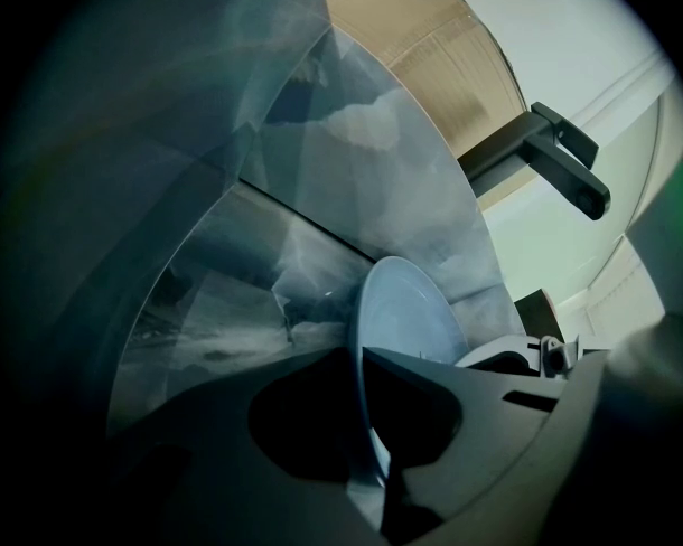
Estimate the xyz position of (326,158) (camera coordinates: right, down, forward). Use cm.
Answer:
(-1.2, -8.6, 11.1)

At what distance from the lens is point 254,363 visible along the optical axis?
7.8 cm

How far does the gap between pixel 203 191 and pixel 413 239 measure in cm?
18.8

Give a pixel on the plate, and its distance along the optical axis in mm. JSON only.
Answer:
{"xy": [408, 317], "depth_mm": 178}

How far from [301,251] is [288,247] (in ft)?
0.041

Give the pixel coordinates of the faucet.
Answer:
(553, 163)

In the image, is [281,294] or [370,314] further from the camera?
[370,314]

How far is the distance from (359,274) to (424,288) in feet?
0.305

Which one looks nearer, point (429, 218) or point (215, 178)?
point (215, 178)

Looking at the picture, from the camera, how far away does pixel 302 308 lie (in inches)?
4.48

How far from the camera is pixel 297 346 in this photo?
9.8 cm

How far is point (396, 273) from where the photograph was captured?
0.576 ft

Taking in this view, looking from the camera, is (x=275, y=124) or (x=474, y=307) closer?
(x=275, y=124)

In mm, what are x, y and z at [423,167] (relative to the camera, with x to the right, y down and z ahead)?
(64, -83, 111)

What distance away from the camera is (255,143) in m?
0.098

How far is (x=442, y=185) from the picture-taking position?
121mm

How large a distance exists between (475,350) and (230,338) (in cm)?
23.0

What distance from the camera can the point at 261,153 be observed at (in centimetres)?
10.6

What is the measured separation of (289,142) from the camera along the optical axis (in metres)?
0.101
